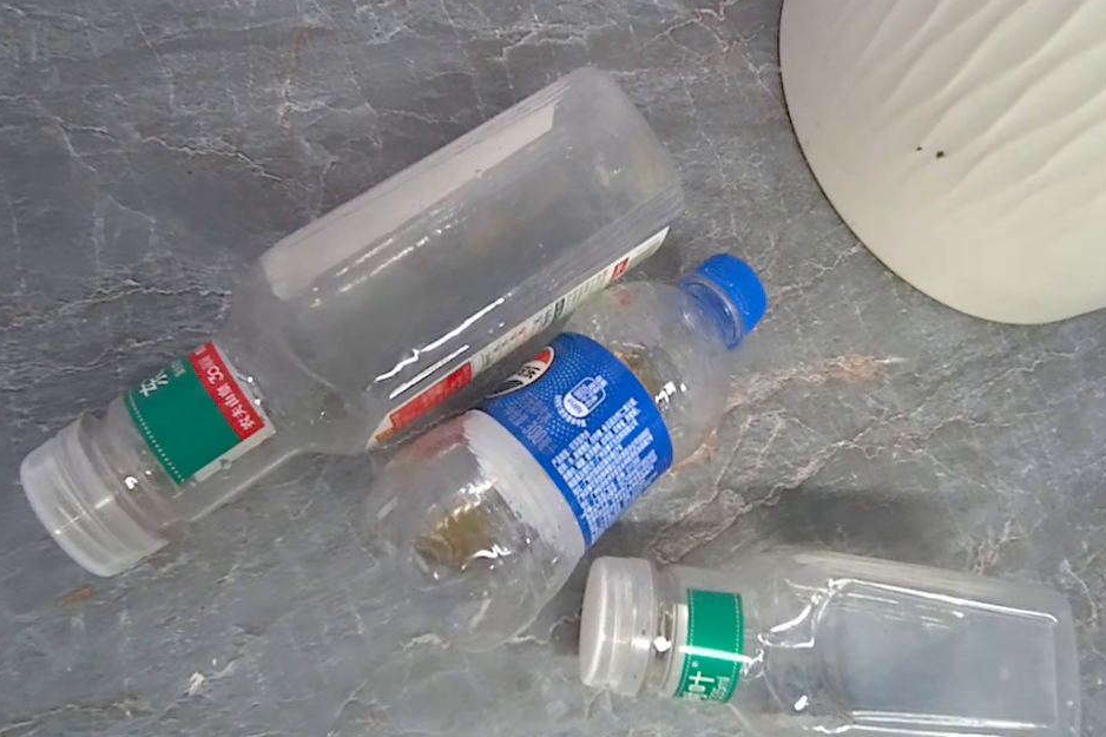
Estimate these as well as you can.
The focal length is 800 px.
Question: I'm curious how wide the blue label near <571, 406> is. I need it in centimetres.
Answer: About 5.2 cm.

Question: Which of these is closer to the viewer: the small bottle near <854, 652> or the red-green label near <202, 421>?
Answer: The red-green label is closest.

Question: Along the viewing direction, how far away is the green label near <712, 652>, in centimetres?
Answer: 25.3 cm or so.

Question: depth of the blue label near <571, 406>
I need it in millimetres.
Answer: That's 243 mm.

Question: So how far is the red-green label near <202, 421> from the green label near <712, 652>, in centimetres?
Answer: I'd say 16.6 cm.

